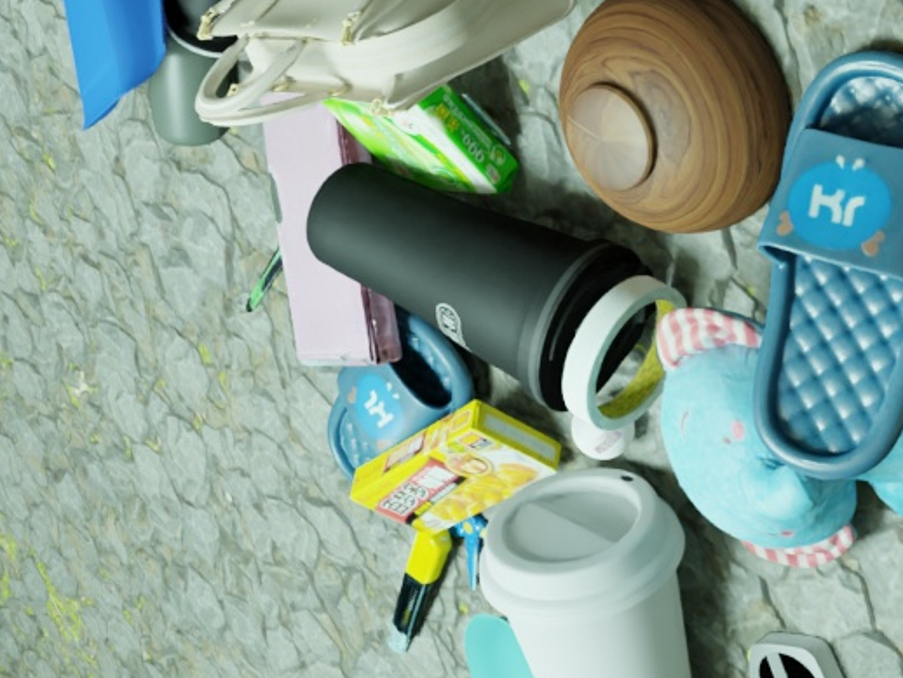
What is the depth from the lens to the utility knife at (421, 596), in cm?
127.4
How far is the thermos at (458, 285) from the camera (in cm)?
99.6
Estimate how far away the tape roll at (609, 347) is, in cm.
93.9
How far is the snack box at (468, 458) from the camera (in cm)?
111.9
